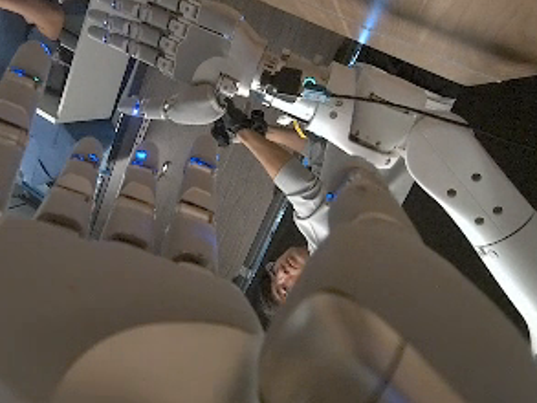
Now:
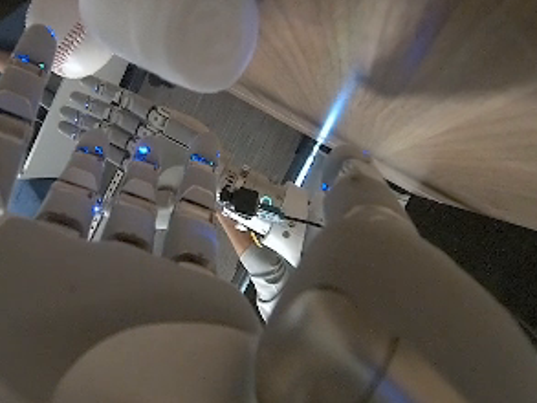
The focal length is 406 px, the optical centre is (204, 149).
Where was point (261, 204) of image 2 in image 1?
[305, 84]
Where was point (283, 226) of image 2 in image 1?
[329, 106]
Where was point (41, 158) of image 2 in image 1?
[73, 101]
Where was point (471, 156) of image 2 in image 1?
out of view
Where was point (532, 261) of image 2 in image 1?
out of view
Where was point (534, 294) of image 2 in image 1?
out of view
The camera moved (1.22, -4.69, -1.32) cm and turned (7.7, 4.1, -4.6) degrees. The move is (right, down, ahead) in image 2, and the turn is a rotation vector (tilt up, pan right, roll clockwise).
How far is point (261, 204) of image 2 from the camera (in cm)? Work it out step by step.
In image 1: (305, 84)
Lens distortion: small, but non-square pixels can throw off triangulation
Depth ≈ 40.2 cm
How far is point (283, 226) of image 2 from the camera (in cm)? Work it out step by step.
In image 1: (329, 106)
Lens distortion: small, but non-square pixels can throw off triangulation
Depth ≈ 40.0 cm
